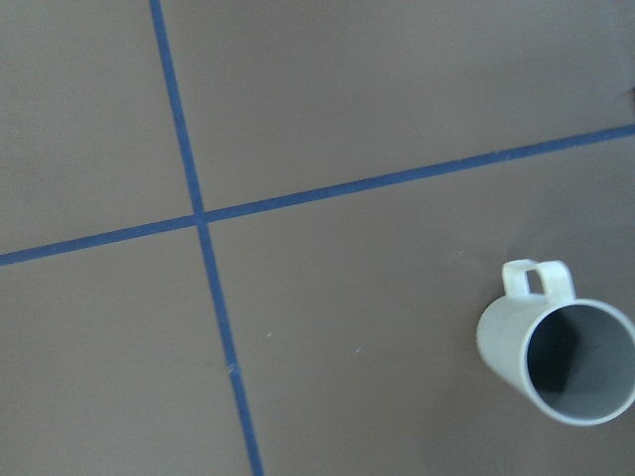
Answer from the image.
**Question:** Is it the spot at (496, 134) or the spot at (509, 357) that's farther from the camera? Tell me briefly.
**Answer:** I think the spot at (496, 134).

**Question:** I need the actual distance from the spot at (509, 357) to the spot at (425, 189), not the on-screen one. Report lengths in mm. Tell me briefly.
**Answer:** About 155 mm.

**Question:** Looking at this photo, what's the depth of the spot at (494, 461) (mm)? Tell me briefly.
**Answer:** Somewhere near 394 mm.

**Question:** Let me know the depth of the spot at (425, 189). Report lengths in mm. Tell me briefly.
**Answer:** Maybe 404 mm.

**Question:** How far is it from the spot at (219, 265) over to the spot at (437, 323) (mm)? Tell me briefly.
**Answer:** About 196 mm apart.

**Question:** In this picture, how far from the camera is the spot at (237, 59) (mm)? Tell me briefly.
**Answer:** I'd estimate 411 mm.

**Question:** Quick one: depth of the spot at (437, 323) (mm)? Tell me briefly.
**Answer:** 399 mm from the camera.

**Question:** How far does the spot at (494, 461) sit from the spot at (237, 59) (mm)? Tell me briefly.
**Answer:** approx 416 mm

